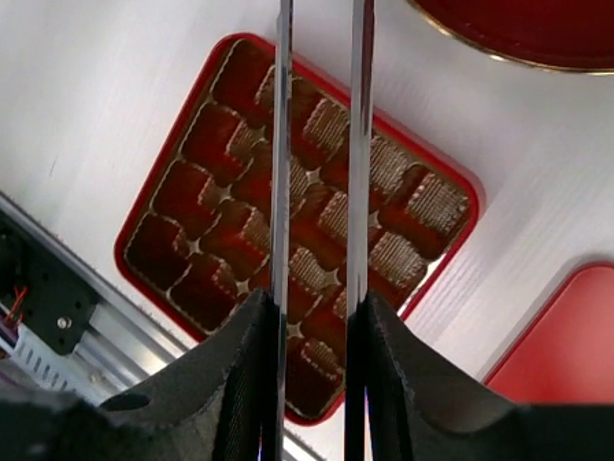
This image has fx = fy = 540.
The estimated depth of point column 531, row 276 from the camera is 321 mm.
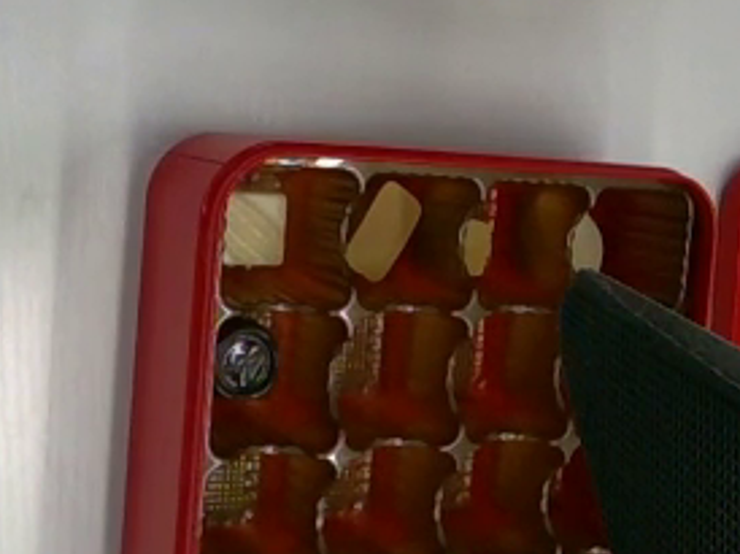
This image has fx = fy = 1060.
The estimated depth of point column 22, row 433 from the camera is 323 mm.
